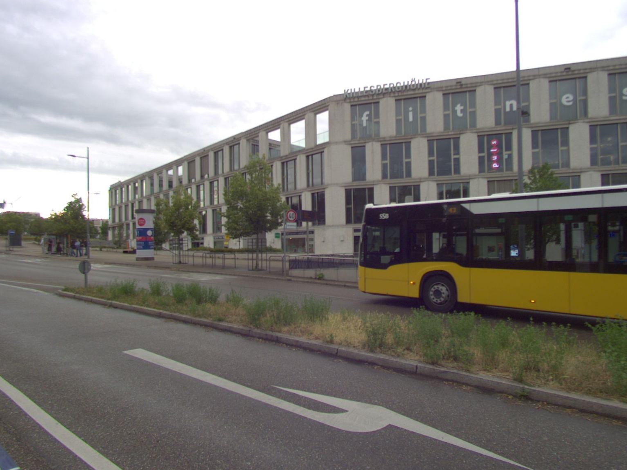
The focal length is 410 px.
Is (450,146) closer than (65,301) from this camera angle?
No

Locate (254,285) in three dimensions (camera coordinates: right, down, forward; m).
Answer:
(-2.48, 2.05, 16.91)

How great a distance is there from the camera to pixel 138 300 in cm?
983

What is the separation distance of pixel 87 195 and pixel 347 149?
24.9 m

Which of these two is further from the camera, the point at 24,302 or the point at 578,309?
the point at 24,302

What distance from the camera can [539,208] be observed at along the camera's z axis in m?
9.01

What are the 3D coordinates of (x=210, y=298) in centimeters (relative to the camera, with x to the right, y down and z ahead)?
(-239, 144, 939)

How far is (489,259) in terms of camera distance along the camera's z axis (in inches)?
404

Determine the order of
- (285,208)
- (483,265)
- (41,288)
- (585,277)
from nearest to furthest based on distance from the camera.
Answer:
(585,277)
(483,265)
(41,288)
(285,208)

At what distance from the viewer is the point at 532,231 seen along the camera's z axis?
11.4 m

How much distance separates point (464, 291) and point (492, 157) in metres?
29.7

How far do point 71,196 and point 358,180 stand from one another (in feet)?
101

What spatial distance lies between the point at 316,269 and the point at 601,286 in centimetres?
1186

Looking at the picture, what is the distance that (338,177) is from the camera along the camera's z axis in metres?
39.3

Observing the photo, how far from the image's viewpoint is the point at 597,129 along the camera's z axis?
33716 mm

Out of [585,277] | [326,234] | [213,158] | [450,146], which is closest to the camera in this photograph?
[585,277]

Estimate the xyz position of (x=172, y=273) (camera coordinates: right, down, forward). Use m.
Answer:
(-8.22, 2.17, 23.50)

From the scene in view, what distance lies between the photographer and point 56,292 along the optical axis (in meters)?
12.6

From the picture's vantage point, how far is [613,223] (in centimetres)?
815

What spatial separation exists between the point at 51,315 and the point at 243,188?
14.9 meters

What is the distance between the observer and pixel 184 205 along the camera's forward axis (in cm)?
2804

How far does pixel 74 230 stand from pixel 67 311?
39.1 metres

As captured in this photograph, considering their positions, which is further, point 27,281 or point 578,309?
point 27,281
